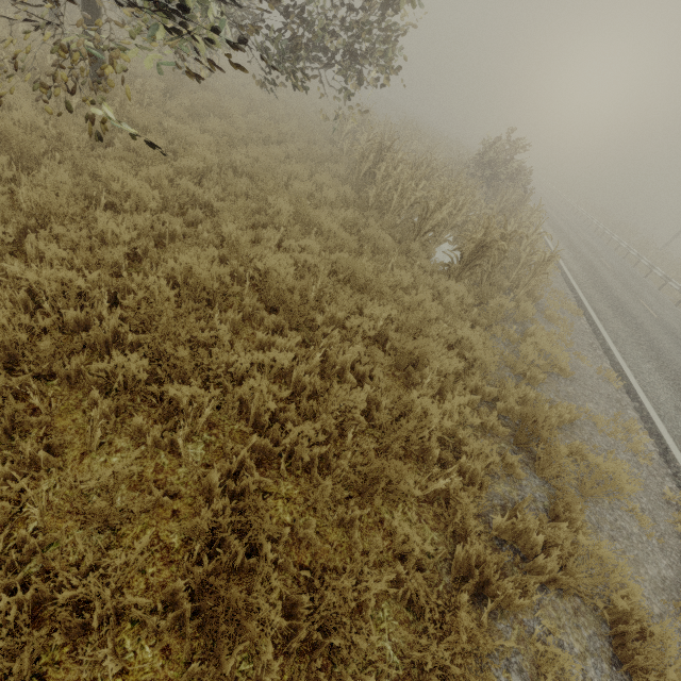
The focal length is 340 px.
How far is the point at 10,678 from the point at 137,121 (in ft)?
30.6

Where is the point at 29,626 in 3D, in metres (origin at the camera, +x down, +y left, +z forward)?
(1.76, 1.92, 2.10)

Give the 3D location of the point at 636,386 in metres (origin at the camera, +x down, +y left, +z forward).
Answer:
(1.04, -6.65, 7.64)

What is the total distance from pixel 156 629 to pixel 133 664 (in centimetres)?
23

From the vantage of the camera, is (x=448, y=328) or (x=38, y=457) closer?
(x=38, y=457)

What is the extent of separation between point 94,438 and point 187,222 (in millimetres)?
4419

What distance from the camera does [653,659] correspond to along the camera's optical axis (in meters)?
2.91

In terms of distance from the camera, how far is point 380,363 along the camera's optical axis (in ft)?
16.4

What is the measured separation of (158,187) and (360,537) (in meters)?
6.27

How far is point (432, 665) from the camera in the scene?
2.56 meters

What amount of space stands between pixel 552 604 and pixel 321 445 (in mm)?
2678

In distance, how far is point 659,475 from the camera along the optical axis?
560 cm

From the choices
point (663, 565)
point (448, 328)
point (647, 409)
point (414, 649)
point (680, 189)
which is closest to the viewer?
point (414, 649)

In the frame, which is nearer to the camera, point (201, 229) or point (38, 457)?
point (38, 457)

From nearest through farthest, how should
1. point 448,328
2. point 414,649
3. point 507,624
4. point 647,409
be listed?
point 414,649 < point 507,624 < point 448,328 < point 647,409

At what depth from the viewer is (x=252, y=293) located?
5445 mm

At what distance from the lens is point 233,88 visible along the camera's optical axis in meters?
14.9

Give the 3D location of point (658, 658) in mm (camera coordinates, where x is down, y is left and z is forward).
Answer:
(2755, -2755, 2953)

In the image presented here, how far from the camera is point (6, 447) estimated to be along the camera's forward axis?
2723mm

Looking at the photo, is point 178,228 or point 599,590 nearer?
point 599,590

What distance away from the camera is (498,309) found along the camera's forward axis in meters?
7.76
